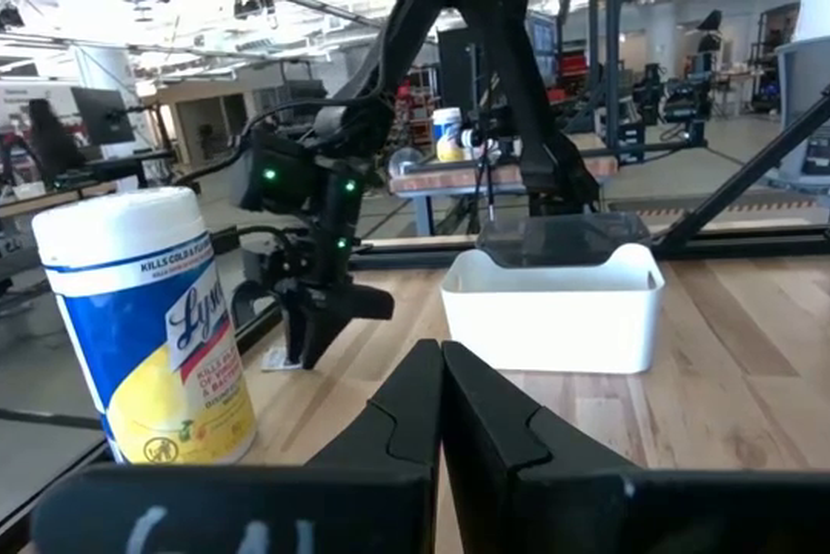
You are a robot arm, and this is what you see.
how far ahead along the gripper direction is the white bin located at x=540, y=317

297 mm ahead.

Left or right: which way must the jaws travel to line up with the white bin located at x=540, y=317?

right

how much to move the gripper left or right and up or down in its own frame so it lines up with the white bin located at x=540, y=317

It's 108 mm to the right and 120 mm down.

